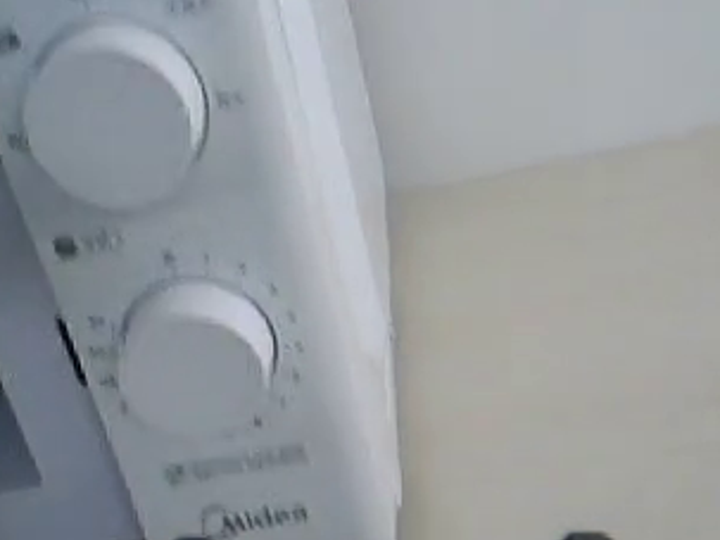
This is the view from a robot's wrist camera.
<question>So how far away from us is the dial panel near x=150, y=262 in this picture (centimetres)? Return JSON.</question>
<answer>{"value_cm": 33.8}</answer>
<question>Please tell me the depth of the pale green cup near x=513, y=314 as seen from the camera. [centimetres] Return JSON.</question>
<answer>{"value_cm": null}</answer>
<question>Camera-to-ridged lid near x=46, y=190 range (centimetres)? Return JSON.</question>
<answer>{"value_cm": null}</answer>
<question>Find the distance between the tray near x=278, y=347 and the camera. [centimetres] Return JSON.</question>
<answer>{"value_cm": null}</answer>
